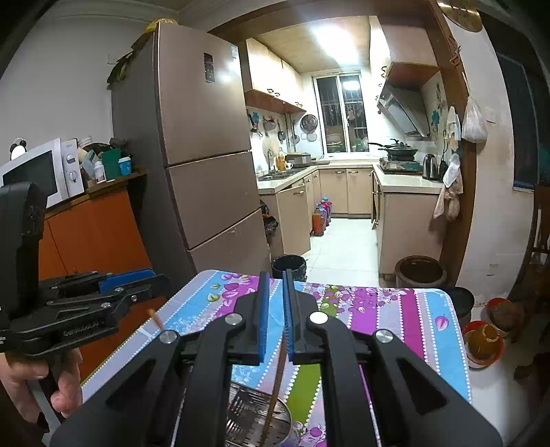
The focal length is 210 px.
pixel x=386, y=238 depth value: 1414 mm.
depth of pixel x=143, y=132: 727 mm.
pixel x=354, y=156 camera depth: 3021 mm.
